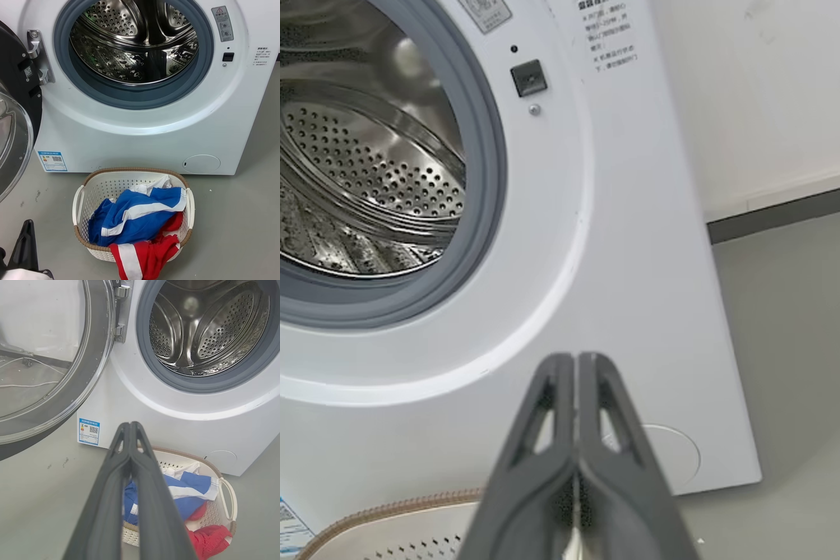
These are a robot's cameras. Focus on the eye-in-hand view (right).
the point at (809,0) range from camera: 964 millimeters
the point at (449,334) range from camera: 590 millimeters
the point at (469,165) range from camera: 505 millimeters
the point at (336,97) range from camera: 878 millimeters
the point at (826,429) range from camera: 717 millimeters
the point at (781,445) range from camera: 718 millimeters
